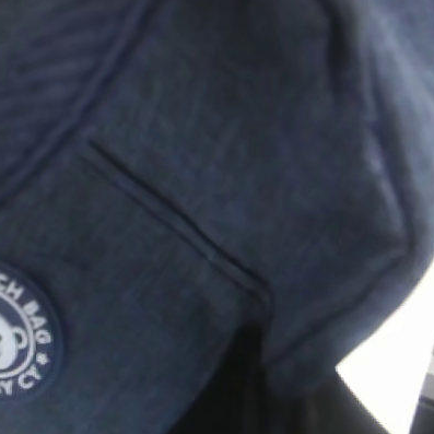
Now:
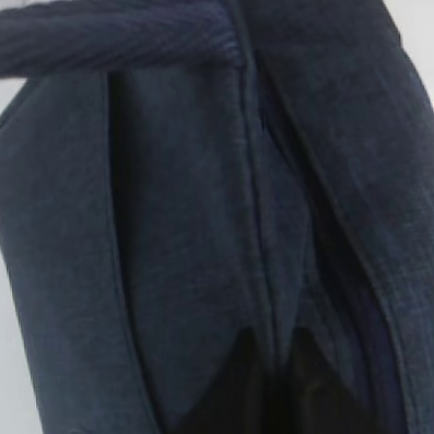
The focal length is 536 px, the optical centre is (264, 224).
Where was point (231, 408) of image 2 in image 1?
on the gripper
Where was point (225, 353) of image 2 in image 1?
moved
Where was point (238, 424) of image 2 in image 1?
on the gripper
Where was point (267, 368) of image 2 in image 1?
on the gripper
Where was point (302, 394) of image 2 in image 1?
on the gripper
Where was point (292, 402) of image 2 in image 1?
on the gripper
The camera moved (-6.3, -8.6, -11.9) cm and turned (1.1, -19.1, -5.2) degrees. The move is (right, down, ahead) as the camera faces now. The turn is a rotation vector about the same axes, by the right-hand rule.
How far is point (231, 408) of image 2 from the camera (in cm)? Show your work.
Same point in image 1: it moves with the camera, so can't triangulate
Estimated depth ~ 8.5 cm
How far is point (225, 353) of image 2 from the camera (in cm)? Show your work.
Same point in image 1: it moved, so can't triangulate
Estimated depth ~ 11.6 cm
